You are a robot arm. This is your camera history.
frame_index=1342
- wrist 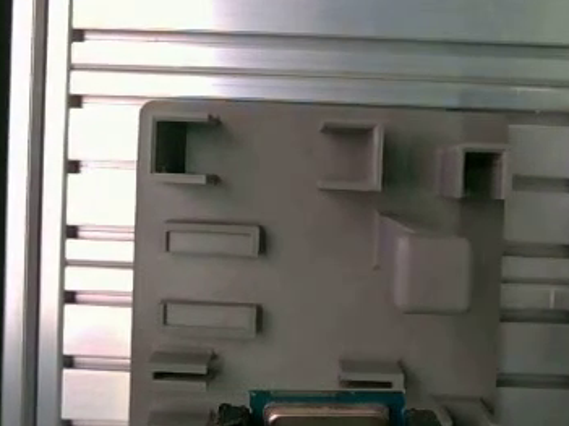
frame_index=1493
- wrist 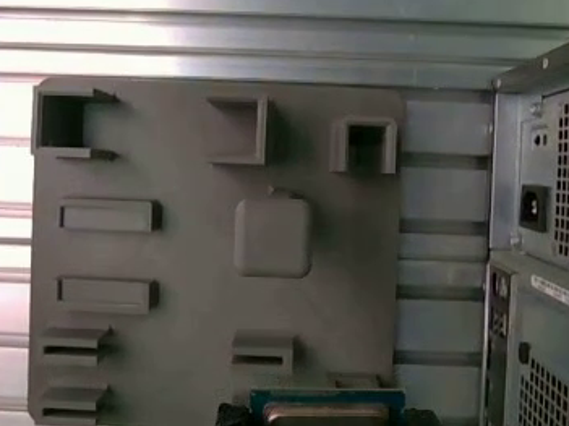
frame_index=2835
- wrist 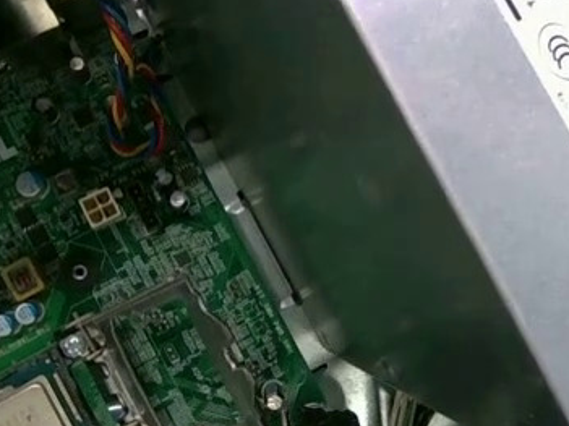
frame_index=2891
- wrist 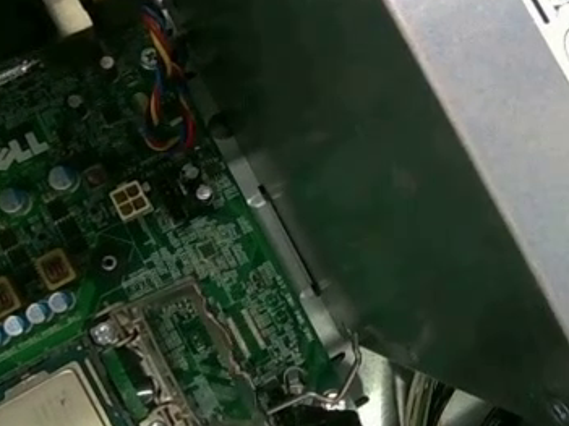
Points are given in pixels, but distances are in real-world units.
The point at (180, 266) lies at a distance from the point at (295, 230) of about 41 mm.
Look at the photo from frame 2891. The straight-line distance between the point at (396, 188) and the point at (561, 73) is 36 mm.
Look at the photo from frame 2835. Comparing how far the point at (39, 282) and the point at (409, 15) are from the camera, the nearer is the point at (409, 15).
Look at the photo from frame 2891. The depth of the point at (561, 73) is 87 mm.
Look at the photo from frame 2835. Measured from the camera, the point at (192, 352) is 210 mm away.
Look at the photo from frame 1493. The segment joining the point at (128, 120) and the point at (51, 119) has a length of 46 mm.
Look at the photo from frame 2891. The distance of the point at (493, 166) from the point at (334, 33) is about 37 mm.
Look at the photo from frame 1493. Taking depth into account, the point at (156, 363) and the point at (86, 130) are 146 mm apart.
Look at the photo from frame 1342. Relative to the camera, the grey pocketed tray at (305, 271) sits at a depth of 382 mm.
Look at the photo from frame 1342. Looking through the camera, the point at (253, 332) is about 373 mm away.
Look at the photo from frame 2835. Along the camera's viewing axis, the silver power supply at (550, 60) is 80 mm out.
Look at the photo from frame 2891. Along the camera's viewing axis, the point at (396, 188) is 114 mm out.
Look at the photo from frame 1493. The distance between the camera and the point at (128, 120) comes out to 380 mm.
